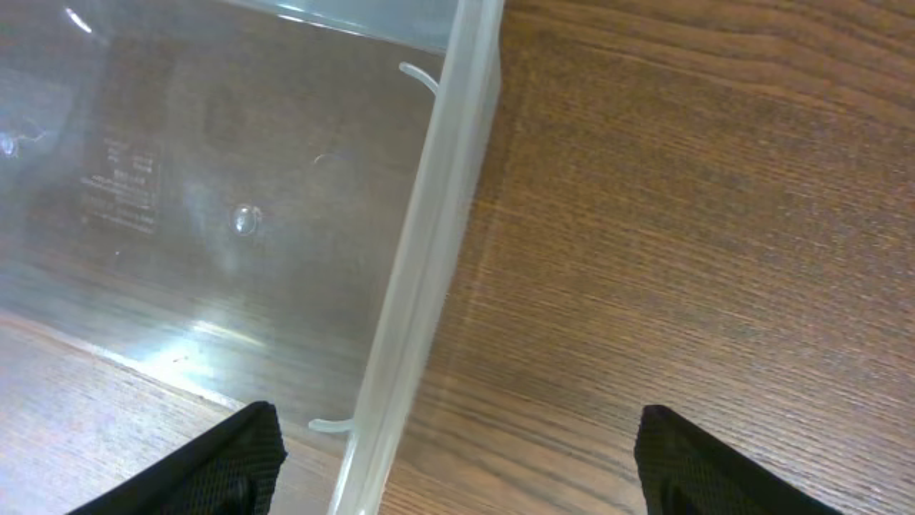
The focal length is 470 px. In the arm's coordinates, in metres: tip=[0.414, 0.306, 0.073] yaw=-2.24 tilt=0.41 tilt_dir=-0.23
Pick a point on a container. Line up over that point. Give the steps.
Container: at (243, 136)
Spot straight below the gripper: (492, 336)
Offset right in the image ≈ -0.101 m
Offset up in the image ≈ 0.077 m
Image right, in the arm's axes = (cos(yaw), sin(yaw)) = (cos(-2.24), sin(-2.24)) = (-0.620, -0.784)
Image up, in the arm's axes = (-sin(yaw), cos(yaw)) = (0.784, -0.620)
Move = offset right × image right + offset up × image up = -0.101 × (-0.620, -0.784) + 0.077 × (0.784, -0.620) = (0.123, 0.031) m
Goal = tip + move = (0.414, 0.306) + (0.123, 0.031) = (0.537, 0.337) m
Length of the move = √(0.123² + 0.031²) = 0.127 m
Already lined up (within 0.02 m)? 0.127 ≥ 0.02, so no
